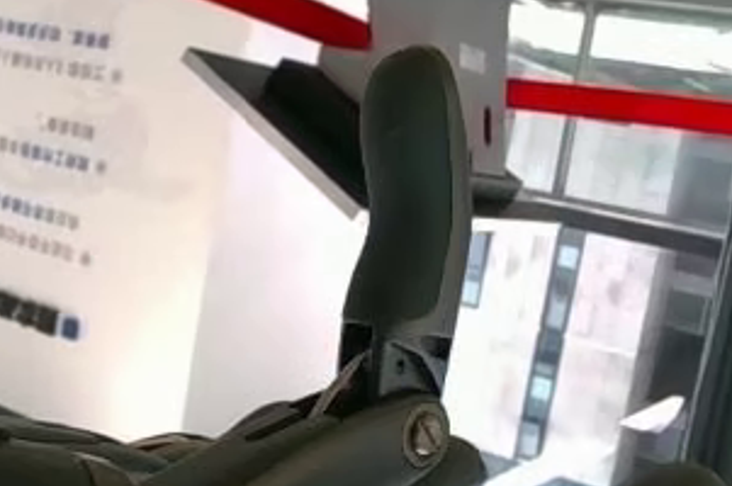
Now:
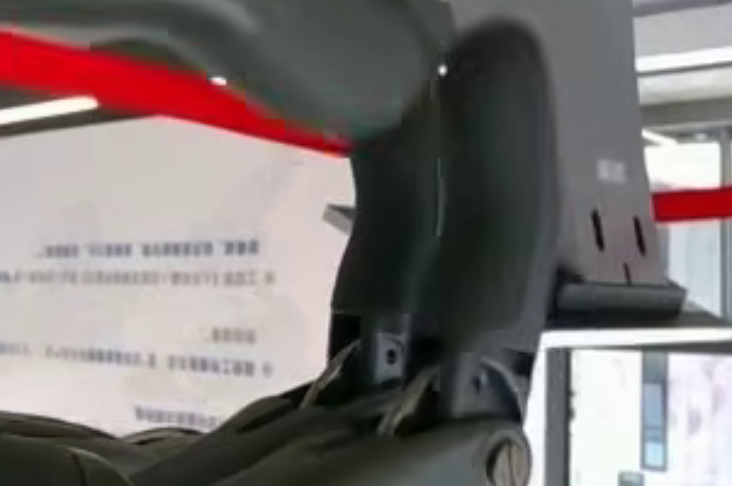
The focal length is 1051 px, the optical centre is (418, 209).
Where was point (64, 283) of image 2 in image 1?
out of view
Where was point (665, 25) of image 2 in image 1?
out of view
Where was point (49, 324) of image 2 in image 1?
out of view
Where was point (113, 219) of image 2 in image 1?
out of view
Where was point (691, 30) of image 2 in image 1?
out of view
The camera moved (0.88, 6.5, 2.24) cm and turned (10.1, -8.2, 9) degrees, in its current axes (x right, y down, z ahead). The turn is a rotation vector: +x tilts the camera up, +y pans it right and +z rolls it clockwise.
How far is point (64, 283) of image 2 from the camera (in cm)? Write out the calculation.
Same point in image 1: out of view, so can't triangulate
Depth ≈ 431.9 cm
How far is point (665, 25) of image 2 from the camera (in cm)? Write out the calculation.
Same point in image 1: out of view, so can't triangulate
Depth ≈ 376.0 cm
